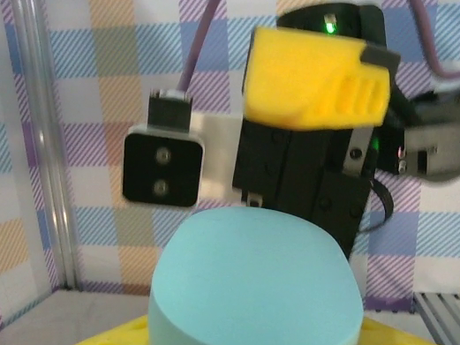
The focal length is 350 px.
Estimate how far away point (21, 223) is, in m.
0.666
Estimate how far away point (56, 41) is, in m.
0.673
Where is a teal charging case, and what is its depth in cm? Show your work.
Location: (257, 314)
Endpoints: (149, 309), (362, 309)
Span in pixels = 362 - 149 = 213 px
Physical span ≈ 3.8 cm
Distance from the camera = focal length * physical span / span in pixels = 350 * 3.8 / 213 = 6.2 cm
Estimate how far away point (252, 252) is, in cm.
7.3
